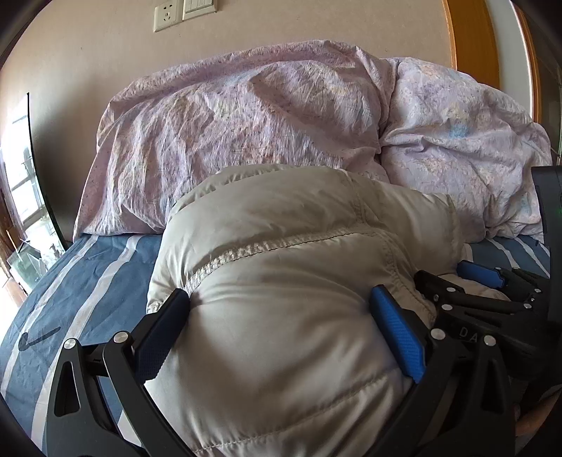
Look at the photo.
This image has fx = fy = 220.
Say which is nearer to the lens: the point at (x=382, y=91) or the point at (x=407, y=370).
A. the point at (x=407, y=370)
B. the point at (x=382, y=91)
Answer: A
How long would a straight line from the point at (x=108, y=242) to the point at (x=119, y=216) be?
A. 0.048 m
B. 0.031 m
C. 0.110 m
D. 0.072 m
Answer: D
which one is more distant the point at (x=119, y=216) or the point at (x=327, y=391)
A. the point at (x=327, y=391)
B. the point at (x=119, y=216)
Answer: B
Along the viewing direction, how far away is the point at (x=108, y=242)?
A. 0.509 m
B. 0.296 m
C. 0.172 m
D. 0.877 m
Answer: B
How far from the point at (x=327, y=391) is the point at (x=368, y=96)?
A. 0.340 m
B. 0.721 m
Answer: A
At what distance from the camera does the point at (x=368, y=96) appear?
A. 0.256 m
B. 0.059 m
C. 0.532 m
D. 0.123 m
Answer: A
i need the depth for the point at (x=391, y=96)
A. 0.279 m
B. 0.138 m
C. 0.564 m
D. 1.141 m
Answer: A
